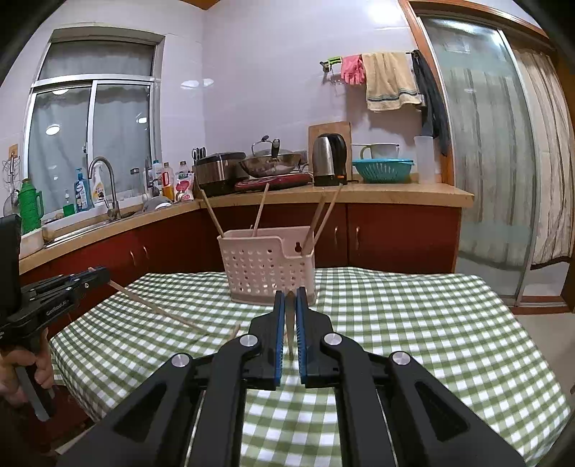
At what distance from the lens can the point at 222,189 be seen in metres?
1.12

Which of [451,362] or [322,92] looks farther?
[322,92]

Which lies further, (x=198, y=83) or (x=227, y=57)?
(x=198, y=83)

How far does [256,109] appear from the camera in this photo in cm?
133.8

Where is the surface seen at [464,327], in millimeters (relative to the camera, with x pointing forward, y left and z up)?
(267, -300, -147)

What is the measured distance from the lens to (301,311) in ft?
0.33

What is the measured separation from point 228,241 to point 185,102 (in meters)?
1.69

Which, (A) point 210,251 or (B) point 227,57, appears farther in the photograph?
(B) point 227,57

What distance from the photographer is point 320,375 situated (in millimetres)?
62

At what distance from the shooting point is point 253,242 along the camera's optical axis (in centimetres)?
39.9

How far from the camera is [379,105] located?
2.985ft

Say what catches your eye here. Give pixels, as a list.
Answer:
- glass door (478, 161)

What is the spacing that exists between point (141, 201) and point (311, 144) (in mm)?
1145

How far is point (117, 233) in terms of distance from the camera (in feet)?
2.18

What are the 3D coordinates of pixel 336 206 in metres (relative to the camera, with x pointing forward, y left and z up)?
(0.700, -0.152, 0.115)

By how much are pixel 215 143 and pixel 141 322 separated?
5.246ft

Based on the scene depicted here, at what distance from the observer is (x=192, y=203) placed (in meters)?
0.99

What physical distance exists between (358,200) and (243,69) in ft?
4.78
